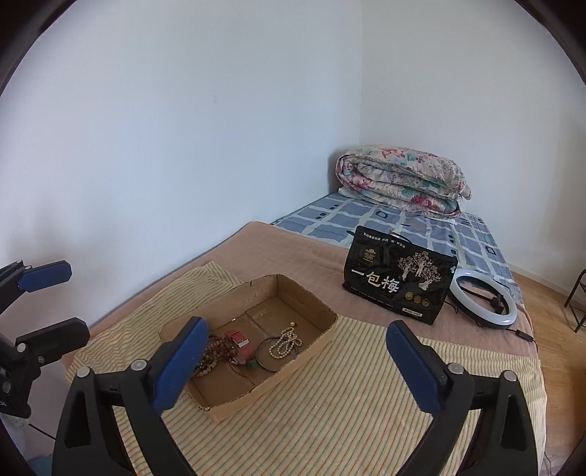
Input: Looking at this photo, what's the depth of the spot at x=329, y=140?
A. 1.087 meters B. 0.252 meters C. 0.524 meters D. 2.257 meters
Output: A.
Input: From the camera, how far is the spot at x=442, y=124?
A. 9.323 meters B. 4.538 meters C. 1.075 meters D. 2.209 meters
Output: C.
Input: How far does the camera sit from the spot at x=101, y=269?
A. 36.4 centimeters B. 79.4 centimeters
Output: A.
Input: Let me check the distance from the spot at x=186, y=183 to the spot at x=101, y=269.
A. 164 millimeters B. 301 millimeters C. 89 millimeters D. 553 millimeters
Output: B.
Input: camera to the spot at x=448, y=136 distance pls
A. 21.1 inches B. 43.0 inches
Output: B.
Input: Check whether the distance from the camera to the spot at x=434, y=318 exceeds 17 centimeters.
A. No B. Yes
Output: B.
